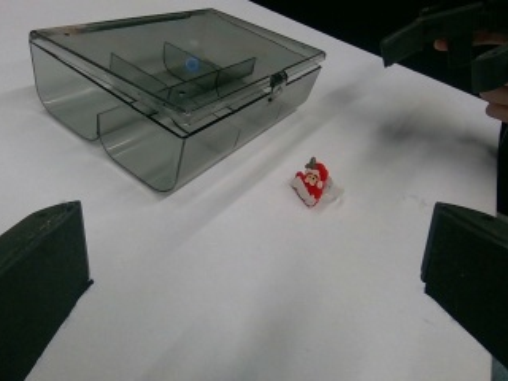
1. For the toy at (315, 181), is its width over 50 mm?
nope
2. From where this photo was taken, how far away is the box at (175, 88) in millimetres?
Along the camera's viewing axis, the box at (175, 88) is 242 mm out.
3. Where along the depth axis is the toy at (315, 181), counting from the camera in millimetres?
The estimated depth of the toy at (315, 181) from the camera is 217 mm.
